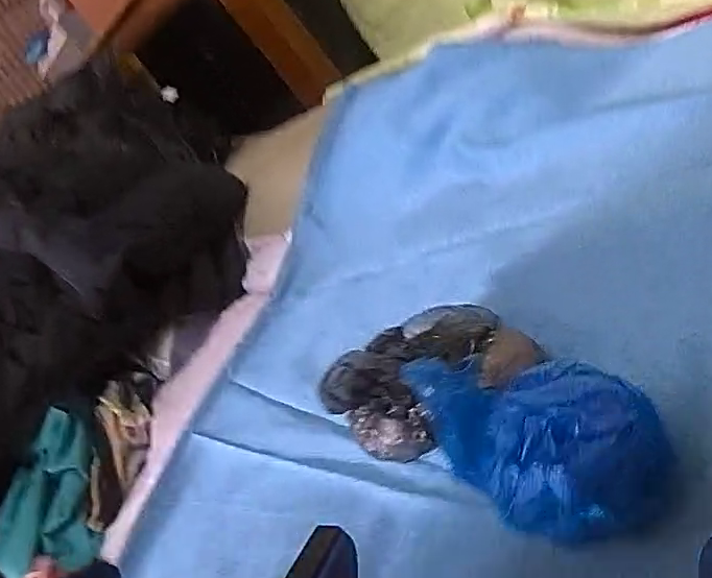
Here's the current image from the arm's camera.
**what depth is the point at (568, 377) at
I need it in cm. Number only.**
22.0

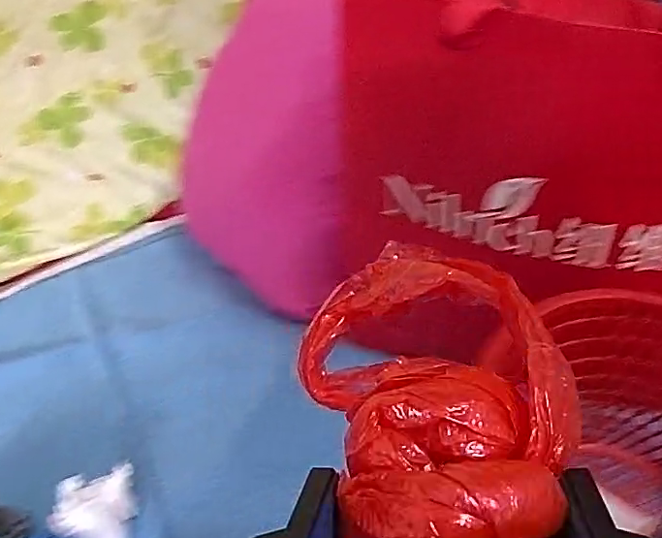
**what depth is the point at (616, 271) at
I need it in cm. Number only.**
38.4

